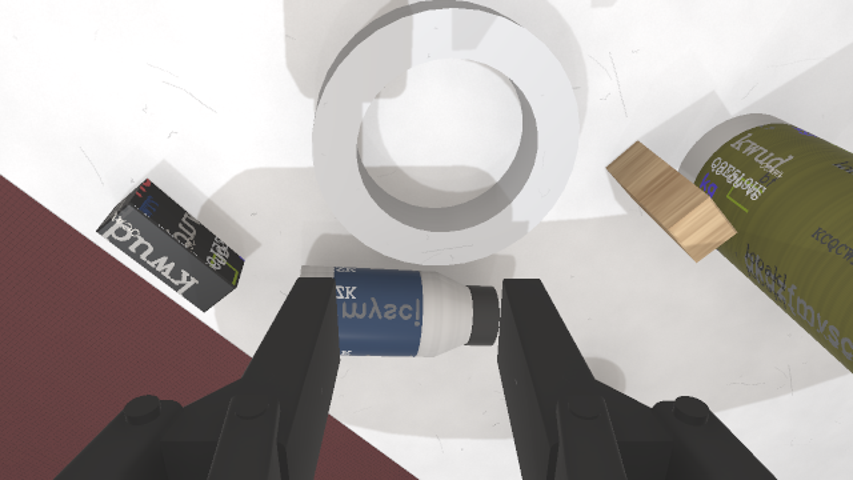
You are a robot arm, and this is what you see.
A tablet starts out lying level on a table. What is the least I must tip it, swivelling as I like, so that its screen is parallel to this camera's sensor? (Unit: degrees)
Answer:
31
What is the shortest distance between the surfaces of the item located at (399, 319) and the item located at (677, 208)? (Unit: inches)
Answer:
3.0
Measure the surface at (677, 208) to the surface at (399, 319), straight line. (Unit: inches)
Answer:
4.9
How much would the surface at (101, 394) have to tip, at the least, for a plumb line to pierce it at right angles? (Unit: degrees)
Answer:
0
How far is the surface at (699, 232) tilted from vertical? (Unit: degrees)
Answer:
90
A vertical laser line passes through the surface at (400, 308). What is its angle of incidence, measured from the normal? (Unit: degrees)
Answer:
42
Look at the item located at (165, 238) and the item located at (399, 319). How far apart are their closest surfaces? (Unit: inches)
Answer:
1.1
